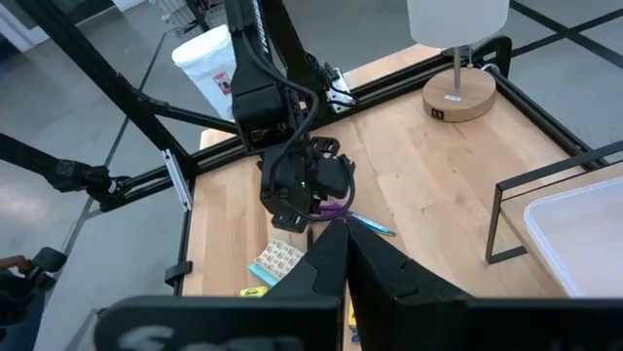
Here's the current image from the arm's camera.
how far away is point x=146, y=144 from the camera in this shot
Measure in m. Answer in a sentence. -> Seen from the camera, point x=146, y=144 lies at a depth of 2.651 m.
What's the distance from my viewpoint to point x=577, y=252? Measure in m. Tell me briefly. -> Judging by eye, point x=577, y=252 is 0.283 m from the camera.
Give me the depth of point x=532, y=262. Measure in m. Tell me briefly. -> Along the camera's viewing axis, point x=532, y=262 is 0.429 m out.
